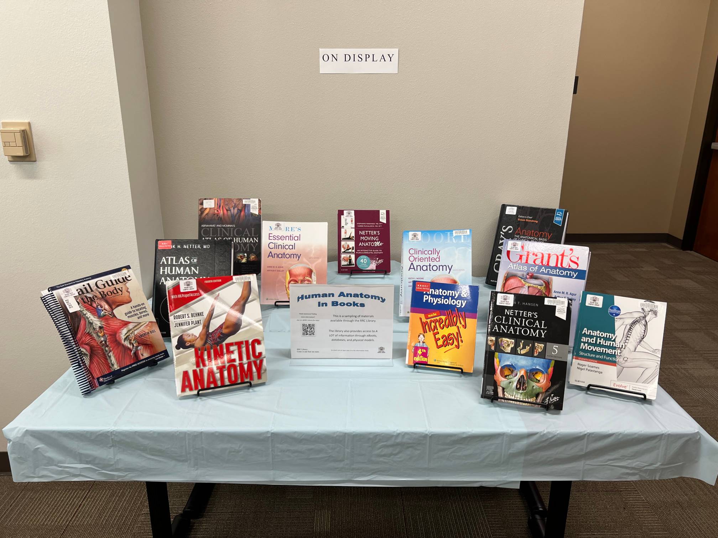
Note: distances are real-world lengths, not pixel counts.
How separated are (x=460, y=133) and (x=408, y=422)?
1.31 meters

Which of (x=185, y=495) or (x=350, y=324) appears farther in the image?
(x=185, y=495)

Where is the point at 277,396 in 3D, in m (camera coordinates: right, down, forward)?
(-0.21, 0.33, 1.27)

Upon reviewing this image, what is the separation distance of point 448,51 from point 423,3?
0.20 meters

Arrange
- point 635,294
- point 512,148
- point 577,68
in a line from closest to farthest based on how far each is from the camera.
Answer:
point 512,148 → point 635,294 → point 577,68

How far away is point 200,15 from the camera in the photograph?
1.88m

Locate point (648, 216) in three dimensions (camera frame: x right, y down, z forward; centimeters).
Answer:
(314, -57, 530)

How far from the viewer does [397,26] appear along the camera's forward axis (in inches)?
74.9

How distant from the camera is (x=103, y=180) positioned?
169 cm

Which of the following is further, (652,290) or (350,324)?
(652,290)

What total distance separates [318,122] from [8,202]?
115 centimetres

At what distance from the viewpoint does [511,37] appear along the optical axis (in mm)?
1917

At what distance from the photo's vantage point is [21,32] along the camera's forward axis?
60.2 inches

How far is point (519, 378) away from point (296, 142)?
4.35ft

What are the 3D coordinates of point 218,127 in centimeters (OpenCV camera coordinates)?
(-58, -58, 201)

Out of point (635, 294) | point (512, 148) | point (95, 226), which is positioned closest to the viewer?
point (95, 226)

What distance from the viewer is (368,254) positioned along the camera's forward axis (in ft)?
6.71

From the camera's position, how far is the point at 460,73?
196 centimetres

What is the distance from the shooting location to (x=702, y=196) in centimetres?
490

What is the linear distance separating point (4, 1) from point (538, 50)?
72.8 inches

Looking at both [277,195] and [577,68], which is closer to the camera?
[277,195]

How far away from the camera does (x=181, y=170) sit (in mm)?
2047

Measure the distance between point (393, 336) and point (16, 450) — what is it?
1.01m
